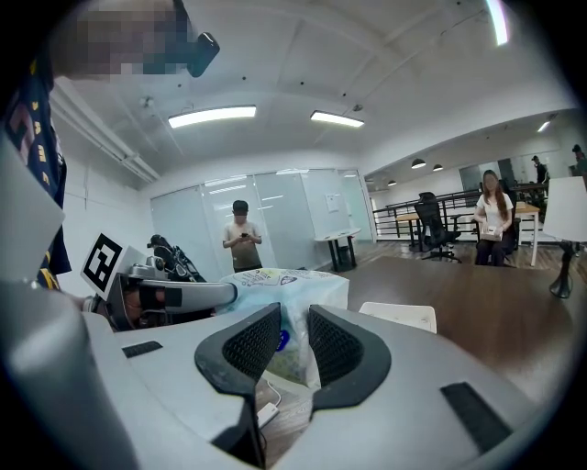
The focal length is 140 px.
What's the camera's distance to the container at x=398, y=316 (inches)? about 12.4 inches
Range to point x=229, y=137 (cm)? about 244.0 centimeters
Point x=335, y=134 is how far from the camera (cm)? about 328.5 centimeters
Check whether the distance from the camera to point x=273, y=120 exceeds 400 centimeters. no
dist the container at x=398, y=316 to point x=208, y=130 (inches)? about 144.7 inches
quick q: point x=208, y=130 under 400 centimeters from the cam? yes
